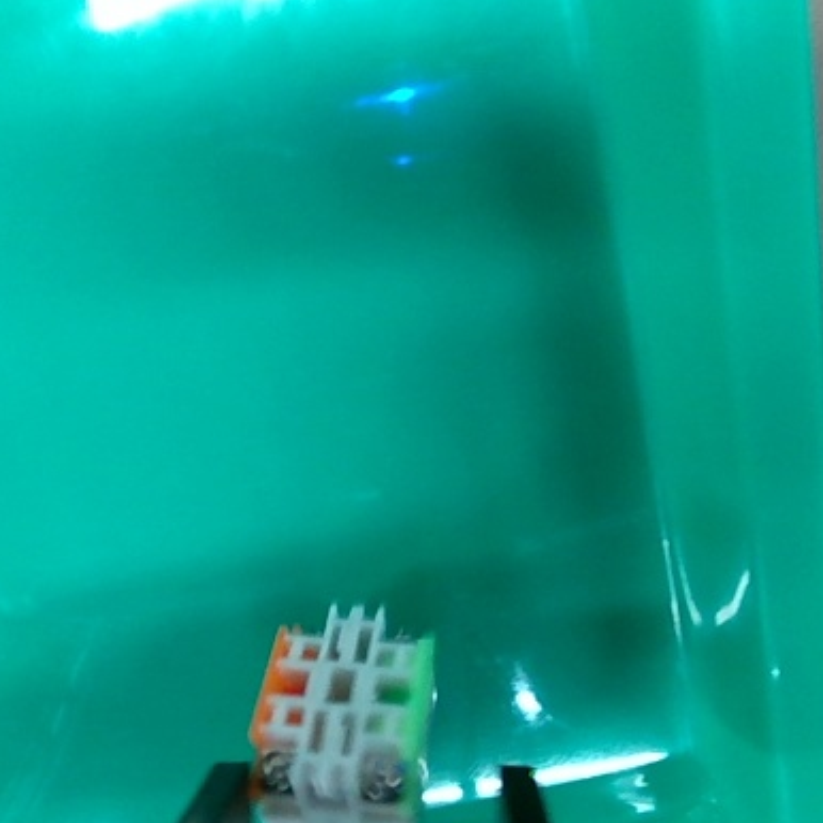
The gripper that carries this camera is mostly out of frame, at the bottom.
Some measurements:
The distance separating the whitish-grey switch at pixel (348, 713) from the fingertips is 2.4 cm.
